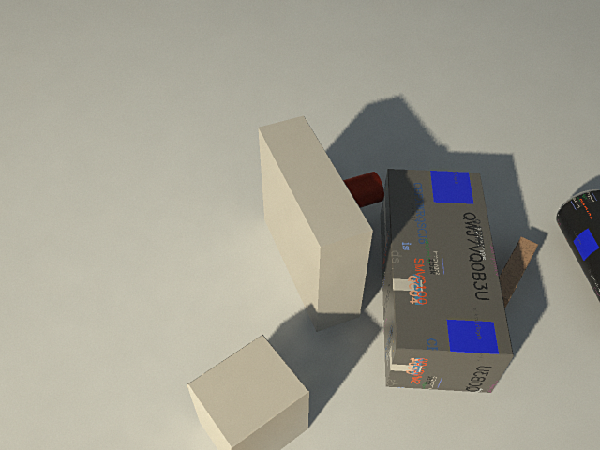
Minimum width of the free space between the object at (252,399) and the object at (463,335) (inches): 2.8
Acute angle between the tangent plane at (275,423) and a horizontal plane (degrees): 90
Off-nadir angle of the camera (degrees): 39
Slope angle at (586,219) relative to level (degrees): 43
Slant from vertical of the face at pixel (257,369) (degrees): 90
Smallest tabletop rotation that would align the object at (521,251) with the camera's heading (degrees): 34
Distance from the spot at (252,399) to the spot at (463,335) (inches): 6.2
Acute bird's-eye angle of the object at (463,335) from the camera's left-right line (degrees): 87
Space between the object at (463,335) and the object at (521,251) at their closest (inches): 0.2
